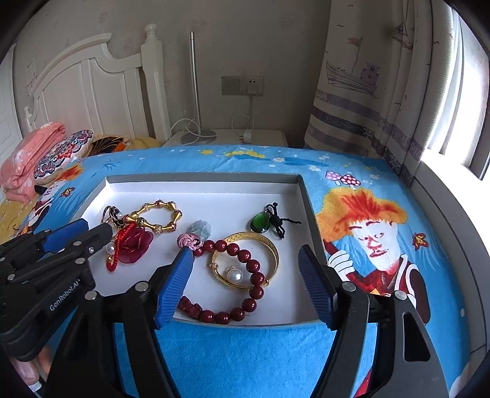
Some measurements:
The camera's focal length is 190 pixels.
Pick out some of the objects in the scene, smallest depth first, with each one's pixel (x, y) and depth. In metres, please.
pearl: [223, 318], 0.124 m
pearl: [237, 314], 0.127 m
pearl: [249, 305], 0.131 m
pearl: [258, 278], 0.145 m
pearl: [252, 266], 0.152 m
pearl: [234, 275], 0.155 m
pearl: [243, 256], 0.159 m
pearl: [232, 249], 0.164 m
pearl: [220, 245], 0.168 m
pearl: [208, 246], 0.169 m
gold bangle: [133, 218], 0.177 m
light blue stone: [202, 228], 0.183 m
gold bangle: [243, 235], 0.188 m
green pendant: [260, 223], 0.199 m
white box tray: [229, 207], 0.230 m
white bedside table: [264, 137], 0.739 m

